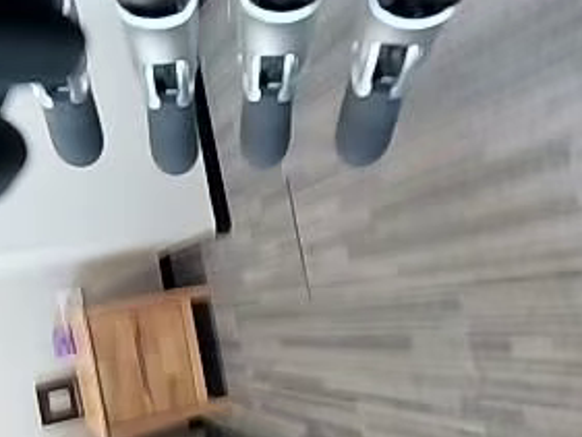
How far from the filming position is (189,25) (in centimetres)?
14.1

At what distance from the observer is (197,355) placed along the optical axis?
1.906 metres

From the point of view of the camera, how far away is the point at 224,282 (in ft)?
6.085

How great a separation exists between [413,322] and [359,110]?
1067mm

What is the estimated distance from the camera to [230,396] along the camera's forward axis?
1912mm

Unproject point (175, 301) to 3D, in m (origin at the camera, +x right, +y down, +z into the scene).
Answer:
(-0.340, 0.247, 1.901)

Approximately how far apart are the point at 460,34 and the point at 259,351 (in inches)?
38.37

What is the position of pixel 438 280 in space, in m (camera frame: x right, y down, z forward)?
(0.234, 0.104, 1.121)

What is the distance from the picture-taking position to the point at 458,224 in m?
1.072

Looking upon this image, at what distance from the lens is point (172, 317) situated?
6.199 ft

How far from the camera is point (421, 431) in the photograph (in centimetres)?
119.9

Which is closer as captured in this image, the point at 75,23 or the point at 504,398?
the point at 75,23

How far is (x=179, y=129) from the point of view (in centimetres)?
16.8

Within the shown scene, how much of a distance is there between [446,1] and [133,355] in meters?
1.806

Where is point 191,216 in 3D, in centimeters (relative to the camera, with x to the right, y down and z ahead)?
(-26.2, -0.5, 172.8)

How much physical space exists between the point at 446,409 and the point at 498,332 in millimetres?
192

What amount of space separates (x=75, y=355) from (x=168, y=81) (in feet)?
6.389

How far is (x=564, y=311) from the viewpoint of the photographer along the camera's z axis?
3.049 ft

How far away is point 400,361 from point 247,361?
0.662 m
